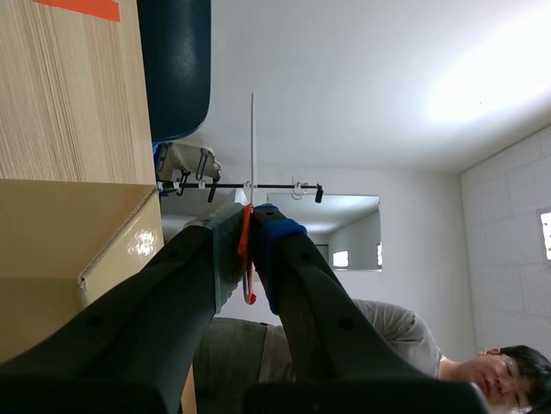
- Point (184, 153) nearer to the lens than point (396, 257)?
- yes
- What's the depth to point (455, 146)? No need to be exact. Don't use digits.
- two hundred twelve centimetres
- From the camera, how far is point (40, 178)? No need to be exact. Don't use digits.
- twenty-six centimetres
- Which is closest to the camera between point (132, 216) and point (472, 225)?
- point (132, 216)
